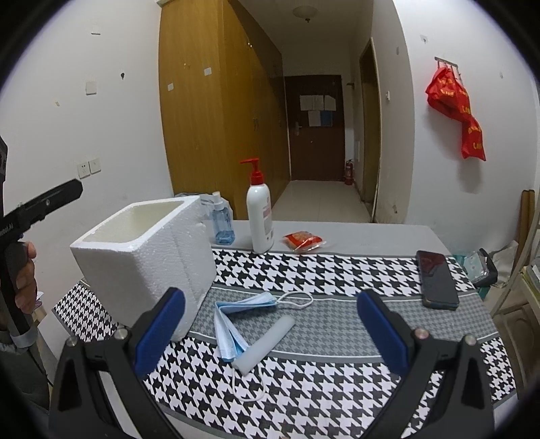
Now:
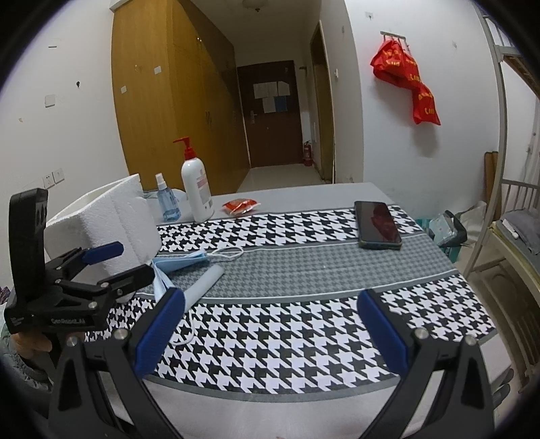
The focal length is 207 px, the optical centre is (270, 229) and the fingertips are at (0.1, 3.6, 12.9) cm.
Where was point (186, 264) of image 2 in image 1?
[251, 307]
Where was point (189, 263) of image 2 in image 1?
[253, 307]
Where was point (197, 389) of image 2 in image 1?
out of view
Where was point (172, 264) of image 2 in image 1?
[236, 308]
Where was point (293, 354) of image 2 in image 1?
[364, 414]
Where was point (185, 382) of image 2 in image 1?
[255, 438]
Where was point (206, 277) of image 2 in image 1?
[276, 329]
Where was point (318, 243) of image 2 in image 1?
[386, 297]
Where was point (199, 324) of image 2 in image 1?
[270, 381]
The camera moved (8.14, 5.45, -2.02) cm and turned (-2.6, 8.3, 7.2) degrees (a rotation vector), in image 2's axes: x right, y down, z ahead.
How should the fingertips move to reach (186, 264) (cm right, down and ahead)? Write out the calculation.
In image 1: (251, 307)
Lens distortion: too large to triangulate
Depth by eye ≈ 32.1 cm
Right of the camera ≈ -13.9 cm
Down from the camera ≈ 5.7 cm
Offset = (right, down, depth) - fingertips = (-13.9, 5.7, 32.1) - (0.1, 3.6, 12.9) = (-14.0, 2.1, 19.2) cm
Between the fingers? no
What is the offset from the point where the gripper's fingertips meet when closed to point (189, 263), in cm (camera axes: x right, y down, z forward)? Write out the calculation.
In image 1: (253, 307)
Lens distortion: too large to triangulate
Depth by eye ≈ 31.8 cm
Right of the camera ≈ -13.4 cm
Down from the camera ≈ 5.6 cm
Offset = (right, down, depth) - fingertips = (-13.4, 5.6, 31.8) - (0.1, 3.6, 12.9) = (-13.5, 2.0, 18.9) cm
Between the fingers? no
